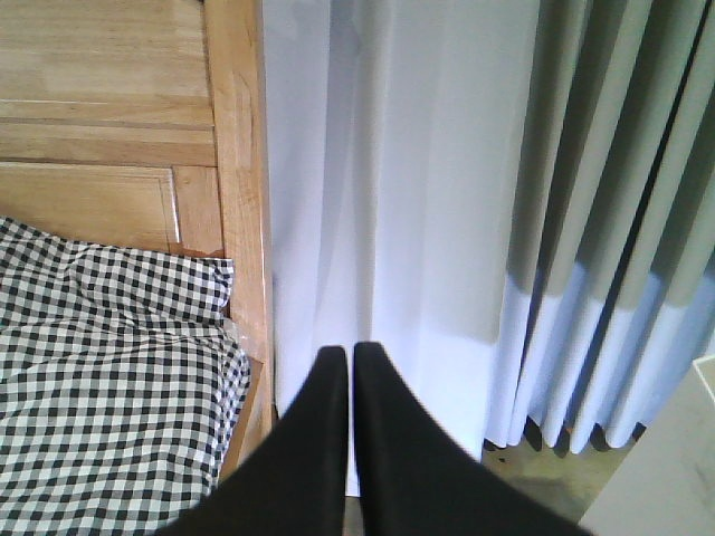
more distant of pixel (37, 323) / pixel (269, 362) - pixel (269, 362)
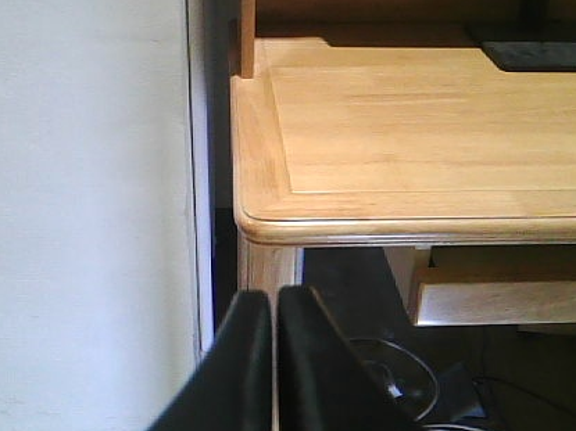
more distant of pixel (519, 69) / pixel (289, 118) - pixel (519, 69)
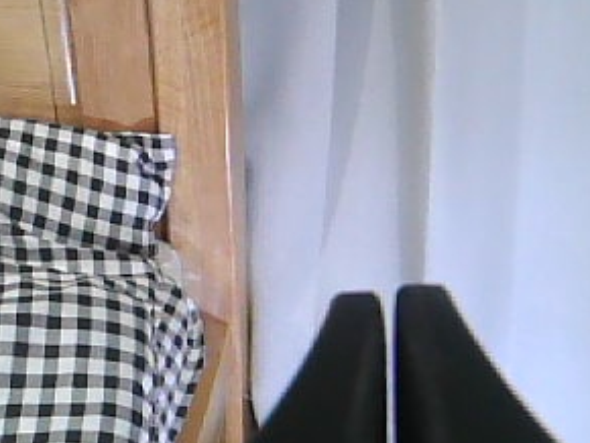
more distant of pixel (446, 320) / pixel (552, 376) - pixel (552, 376)
